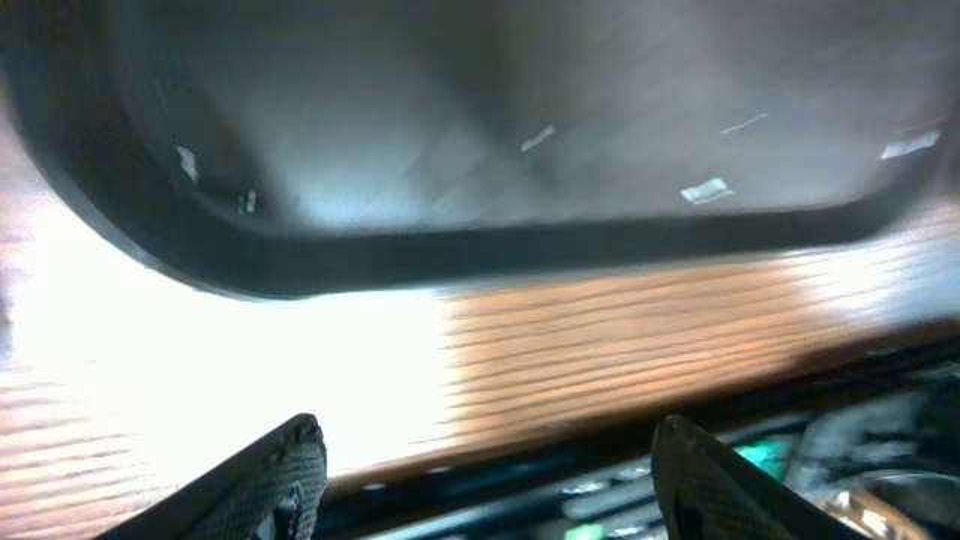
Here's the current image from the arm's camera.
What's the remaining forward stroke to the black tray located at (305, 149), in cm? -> 5.5 cm.
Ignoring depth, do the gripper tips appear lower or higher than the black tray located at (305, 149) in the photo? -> Lower.
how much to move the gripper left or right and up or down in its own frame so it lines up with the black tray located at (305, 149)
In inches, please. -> 1.8 in to the left, 1.8 in up.
